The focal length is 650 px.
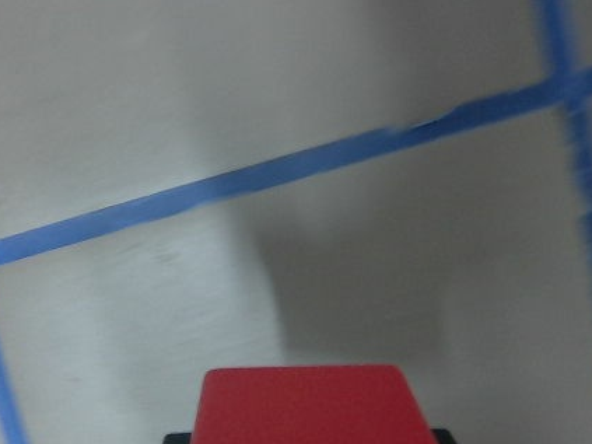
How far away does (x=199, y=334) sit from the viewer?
0.874 feet

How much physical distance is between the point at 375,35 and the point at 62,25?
124 millimetres

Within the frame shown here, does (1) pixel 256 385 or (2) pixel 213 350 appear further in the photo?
(2) pixel 213 350

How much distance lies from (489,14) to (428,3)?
0.02 m

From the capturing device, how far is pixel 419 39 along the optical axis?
0.835 ft

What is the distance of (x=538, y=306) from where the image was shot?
26.5cm

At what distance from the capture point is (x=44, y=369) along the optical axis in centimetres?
26.9

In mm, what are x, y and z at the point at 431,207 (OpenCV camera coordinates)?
(53, -5, 259)

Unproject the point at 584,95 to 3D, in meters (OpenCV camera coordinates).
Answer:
(0.109, -0.048, 0.254)

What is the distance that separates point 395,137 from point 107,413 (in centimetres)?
16.6

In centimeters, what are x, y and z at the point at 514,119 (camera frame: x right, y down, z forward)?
(8.3, -3.9, 25.5)

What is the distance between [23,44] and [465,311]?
0.680 feet

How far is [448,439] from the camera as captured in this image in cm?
14.9

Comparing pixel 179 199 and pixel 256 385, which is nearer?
pixel 256 385

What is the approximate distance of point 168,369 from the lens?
26.9 cm

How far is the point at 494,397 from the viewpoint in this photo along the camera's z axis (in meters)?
0.27

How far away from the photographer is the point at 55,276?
10.33 inches

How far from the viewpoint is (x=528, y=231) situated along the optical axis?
0.26 meters

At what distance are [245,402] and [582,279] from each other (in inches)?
6.66

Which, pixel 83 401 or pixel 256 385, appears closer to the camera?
pixel 256 385

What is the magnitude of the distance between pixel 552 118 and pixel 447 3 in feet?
0.20
